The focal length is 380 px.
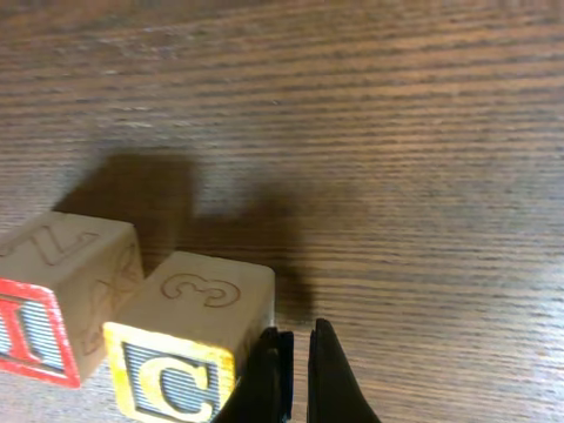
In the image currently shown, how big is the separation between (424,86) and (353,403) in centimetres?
5.9

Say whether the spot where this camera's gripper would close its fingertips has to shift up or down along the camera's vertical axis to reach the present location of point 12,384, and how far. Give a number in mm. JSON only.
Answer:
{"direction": "down", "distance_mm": 38}

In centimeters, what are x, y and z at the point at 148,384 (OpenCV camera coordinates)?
(-3.0, 3.9, 8.5)

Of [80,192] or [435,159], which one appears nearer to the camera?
[435,159]

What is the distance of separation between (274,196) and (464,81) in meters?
0.046

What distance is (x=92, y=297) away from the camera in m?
0.091

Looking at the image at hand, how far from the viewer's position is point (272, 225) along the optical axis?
0.094 meters

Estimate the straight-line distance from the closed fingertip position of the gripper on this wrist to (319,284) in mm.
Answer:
18

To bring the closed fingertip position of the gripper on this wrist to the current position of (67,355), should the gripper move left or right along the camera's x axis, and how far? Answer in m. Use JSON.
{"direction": "left", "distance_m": 0.049}

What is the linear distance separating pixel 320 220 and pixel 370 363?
45mm

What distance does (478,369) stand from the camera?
0.096m

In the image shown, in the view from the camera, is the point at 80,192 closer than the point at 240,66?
No

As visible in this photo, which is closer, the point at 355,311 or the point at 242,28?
the point at 242,28

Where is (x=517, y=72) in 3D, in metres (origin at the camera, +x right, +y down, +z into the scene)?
(0.043, -0.025, 0.068)

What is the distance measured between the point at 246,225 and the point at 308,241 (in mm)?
16

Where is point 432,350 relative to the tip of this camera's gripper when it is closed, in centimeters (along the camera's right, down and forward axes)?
(3.8, 0.2, 0.2)

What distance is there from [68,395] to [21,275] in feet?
0.309

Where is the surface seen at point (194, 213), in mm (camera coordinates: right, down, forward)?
(-22, 0, 99)

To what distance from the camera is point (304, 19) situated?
0.074 metres

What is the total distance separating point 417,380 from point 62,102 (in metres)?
0.117

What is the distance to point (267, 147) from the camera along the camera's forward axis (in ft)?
0.283

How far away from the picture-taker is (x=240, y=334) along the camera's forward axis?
0.260 feet

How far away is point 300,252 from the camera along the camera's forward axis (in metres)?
0.095

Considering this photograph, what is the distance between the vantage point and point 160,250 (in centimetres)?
10.7

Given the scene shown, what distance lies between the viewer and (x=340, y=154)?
82mm
